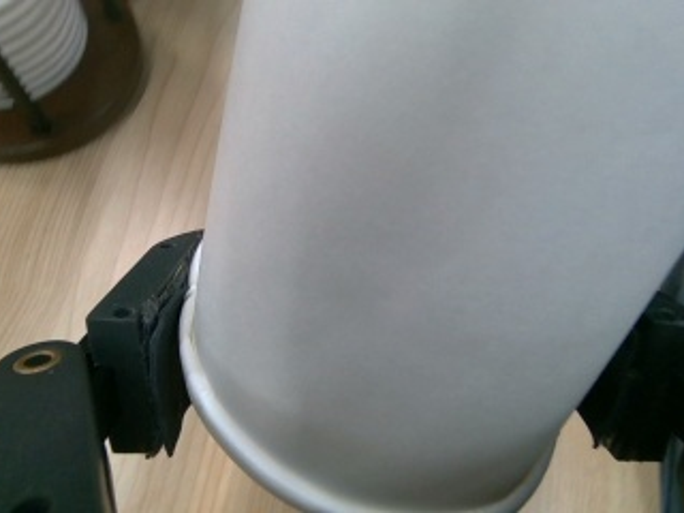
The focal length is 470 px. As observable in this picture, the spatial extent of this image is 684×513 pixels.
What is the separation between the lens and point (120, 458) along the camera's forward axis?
0.538 feet

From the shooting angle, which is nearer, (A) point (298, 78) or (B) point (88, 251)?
(A) point (298, 78)

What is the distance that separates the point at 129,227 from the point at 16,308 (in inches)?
2.06

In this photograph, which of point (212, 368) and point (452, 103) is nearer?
point (452, 103)

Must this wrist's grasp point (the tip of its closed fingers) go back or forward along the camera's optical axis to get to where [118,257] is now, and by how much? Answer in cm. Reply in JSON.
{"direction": "forward", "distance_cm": 7.4}

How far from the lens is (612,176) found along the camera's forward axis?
43mm

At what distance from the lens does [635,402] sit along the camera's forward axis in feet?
0.227

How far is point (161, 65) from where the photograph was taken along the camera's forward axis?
0.217 m

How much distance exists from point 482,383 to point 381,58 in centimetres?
3.6

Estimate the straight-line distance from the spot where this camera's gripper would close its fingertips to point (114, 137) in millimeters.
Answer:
149

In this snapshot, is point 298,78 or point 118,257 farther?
point 118,257

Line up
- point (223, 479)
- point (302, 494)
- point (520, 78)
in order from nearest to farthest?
point (520, 78)
point (302, 494)
point (223, 479)

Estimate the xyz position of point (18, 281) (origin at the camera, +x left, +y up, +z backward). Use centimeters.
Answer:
(12.8, -1.0, -17.5)

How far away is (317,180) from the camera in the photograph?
1.88 inches

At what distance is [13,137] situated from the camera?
0.181 meters

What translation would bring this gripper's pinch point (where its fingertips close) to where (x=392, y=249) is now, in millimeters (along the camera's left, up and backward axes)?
(-1, 3, 64)

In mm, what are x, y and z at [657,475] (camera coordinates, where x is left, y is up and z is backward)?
(-134, -94, -204)

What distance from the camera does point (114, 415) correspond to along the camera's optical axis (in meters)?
0.064

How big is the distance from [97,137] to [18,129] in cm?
3.0

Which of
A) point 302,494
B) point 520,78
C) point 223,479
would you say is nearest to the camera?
point 520,78

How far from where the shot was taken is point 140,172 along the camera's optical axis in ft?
0.652

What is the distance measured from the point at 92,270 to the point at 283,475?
0.153 m

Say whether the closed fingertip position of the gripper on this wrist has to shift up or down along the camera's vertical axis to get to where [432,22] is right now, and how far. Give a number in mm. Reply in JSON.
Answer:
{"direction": "up", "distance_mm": 21}

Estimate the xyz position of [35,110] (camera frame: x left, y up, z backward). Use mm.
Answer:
(118, 56, -171)

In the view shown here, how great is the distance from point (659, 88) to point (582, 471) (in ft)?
0.665

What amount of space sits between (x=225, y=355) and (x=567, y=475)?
0.617 ft

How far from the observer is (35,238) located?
18.1 centimetres
